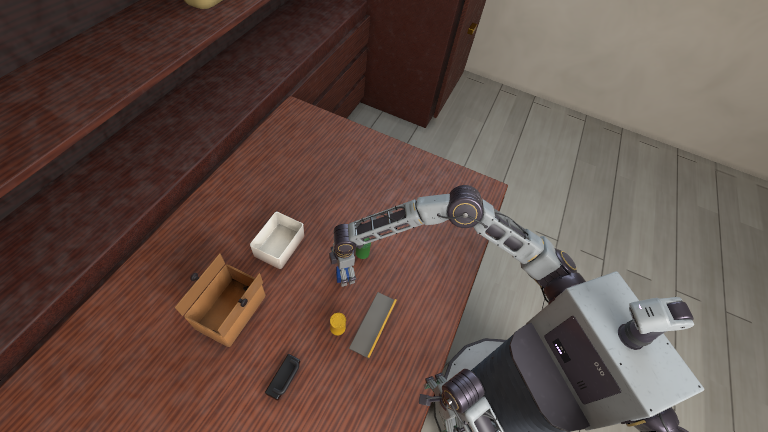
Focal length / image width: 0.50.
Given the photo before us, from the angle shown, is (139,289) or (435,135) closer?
(139,289)

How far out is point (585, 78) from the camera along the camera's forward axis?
130.65 inches

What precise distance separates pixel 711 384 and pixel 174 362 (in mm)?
2795

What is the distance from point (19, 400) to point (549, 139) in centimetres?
348.5

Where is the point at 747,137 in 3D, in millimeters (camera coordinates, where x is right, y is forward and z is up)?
(2886, 3124, 623)

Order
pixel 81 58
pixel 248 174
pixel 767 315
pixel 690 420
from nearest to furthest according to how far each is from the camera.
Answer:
pixel 81 58 < pixel 248 174 < pixel 690 420 < pixel 767 315

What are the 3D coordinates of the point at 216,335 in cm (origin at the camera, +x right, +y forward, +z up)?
(-53.8, 126.4, -38.4)

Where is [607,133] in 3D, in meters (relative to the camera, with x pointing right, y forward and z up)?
(1.948, 3.430, 0.719)

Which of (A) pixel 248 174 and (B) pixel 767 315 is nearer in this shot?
(A) pixel 248 174

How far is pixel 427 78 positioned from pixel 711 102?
2235mm

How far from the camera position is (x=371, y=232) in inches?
47.97

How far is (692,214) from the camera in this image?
2.998 metres

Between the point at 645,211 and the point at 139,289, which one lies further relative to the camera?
the point at 645,211

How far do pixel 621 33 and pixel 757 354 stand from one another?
2343 millimetres

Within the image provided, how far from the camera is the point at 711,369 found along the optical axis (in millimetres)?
2316

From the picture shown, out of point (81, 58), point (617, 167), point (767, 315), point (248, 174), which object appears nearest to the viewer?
point (81, 58)

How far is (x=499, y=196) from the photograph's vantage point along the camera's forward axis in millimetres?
1868

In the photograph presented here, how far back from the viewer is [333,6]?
252.6 centimetres

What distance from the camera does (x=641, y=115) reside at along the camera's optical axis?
3.347m

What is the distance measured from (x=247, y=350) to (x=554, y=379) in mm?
1000

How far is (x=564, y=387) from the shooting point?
1.182 metres

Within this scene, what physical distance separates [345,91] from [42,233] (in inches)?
76.67

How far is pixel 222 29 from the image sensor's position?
1.551 m
